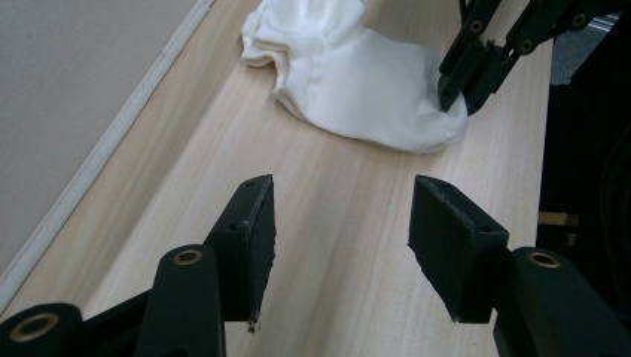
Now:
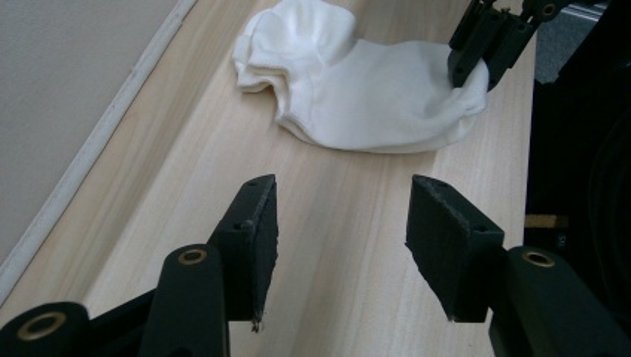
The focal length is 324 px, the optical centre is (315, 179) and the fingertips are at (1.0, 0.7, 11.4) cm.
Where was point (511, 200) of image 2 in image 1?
[525, 193]
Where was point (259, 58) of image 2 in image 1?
[264, 33]
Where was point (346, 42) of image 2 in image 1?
[352, 28]
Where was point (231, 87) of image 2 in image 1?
[239, 61]
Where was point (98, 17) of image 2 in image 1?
out of view
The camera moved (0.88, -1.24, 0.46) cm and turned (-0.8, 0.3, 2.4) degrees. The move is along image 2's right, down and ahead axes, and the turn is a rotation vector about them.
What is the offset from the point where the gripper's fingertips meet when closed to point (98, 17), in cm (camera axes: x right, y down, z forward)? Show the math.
Same point in image 1: out of view, so can't triangulate
Depth ≈ 15.9 cm
Right of the camera = (x − centre x) × depth ÷ focal length = (98 − 315) × 15.9 ÷ 324 = -10.6 cm
Down from the camera = (y − centre y) × depth ÷ focal length = (17 − 179) × 15.9 ÷ 324 = -8.0 cm
Offset = (right, down, depth) − fingertips = (-10.6, -8.0, 15.9) − (1.0, 0.7, 11.4) = (-11.6, -8.7, 4.5) cm
Would the fingertips close on that exact spot? no
